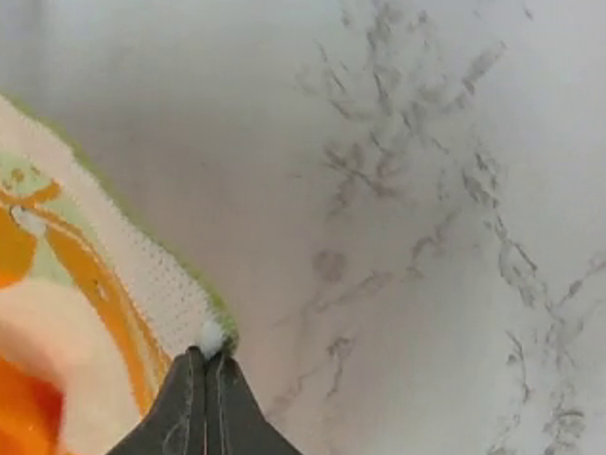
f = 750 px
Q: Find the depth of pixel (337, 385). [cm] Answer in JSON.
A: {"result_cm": 28.0}
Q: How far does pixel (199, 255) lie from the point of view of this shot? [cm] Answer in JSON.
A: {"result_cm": 30.1}
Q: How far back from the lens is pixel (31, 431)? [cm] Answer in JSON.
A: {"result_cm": 29.0}
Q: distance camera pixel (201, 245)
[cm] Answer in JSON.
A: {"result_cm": 30.1}
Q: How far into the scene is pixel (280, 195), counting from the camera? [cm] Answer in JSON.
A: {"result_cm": 29.3}
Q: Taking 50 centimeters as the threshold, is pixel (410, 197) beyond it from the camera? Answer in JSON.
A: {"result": false}
